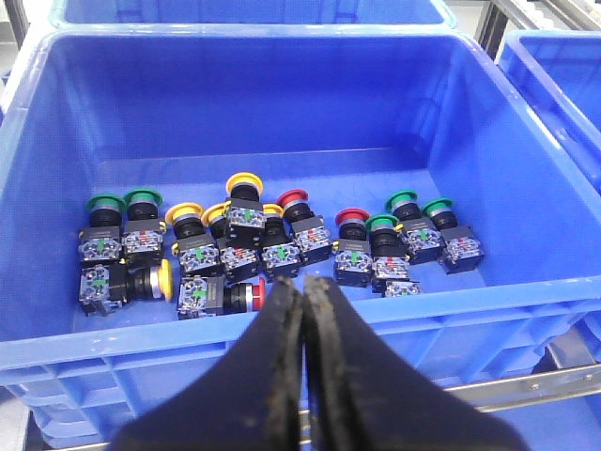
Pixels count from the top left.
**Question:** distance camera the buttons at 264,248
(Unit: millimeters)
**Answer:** 448

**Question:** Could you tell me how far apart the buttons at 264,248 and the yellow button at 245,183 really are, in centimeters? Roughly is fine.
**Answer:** 7

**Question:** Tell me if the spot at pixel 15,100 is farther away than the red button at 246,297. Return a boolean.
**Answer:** False

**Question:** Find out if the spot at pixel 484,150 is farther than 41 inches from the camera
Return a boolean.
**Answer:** False

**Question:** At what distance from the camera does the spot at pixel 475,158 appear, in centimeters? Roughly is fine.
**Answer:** 48

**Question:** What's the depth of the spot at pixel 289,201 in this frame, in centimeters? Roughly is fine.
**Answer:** 49

